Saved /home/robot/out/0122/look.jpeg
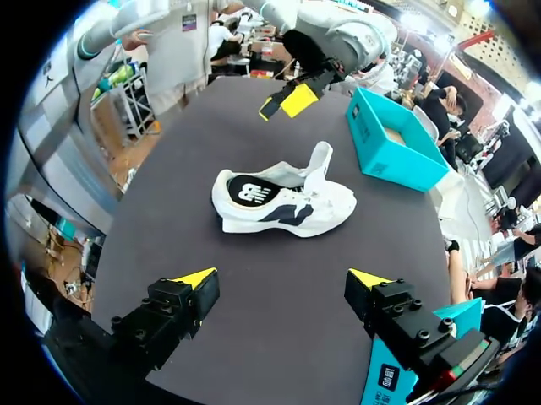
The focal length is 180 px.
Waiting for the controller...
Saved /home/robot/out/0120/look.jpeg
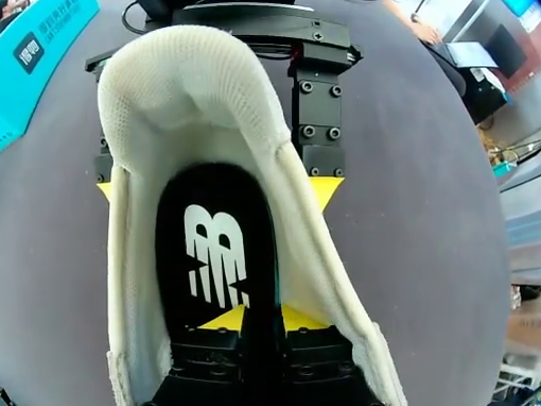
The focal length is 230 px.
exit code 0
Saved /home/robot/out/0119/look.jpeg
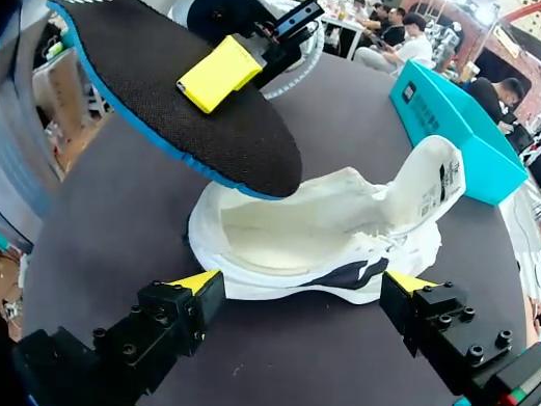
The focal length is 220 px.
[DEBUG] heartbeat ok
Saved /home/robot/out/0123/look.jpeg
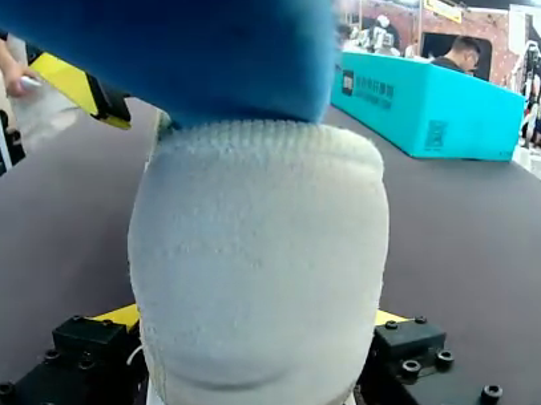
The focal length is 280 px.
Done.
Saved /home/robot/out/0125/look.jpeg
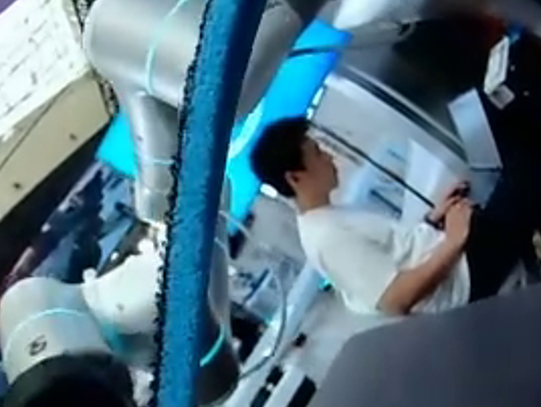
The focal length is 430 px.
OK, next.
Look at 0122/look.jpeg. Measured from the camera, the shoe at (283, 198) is 27.2 cm away.
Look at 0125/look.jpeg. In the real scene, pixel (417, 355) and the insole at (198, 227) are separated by 65.5 cm, point to point.
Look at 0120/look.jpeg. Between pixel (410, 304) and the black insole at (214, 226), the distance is 16.4 cm.
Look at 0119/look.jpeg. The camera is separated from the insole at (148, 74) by 6.9 cm.
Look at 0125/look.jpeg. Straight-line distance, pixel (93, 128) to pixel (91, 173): 73.7 cm.
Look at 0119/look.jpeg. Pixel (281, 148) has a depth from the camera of 12.1 cm.
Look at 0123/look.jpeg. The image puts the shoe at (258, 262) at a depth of 5.3 cm.
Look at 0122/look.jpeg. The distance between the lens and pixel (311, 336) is 26.1 cm.
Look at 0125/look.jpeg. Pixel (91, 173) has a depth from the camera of 645.8 cm.
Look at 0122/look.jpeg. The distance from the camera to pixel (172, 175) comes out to 38.4 cm.
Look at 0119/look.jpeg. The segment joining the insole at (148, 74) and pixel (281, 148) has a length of 8.1 cm.
